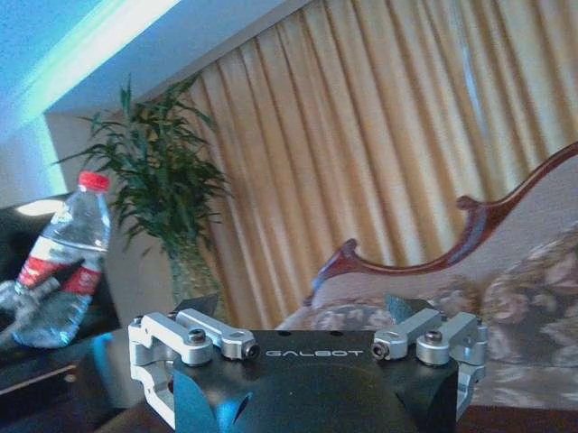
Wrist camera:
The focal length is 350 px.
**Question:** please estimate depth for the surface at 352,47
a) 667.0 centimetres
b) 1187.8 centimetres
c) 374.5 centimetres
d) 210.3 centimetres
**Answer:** d)

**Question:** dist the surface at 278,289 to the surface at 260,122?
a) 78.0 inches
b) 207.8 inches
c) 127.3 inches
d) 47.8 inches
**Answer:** d)

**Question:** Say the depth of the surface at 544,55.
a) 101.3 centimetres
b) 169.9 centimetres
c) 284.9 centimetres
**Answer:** b)

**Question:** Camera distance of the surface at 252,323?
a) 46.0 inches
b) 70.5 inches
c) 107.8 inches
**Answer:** c)

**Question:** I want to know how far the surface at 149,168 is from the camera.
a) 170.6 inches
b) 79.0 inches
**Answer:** b)

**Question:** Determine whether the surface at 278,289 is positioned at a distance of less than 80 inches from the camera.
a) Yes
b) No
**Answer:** b)

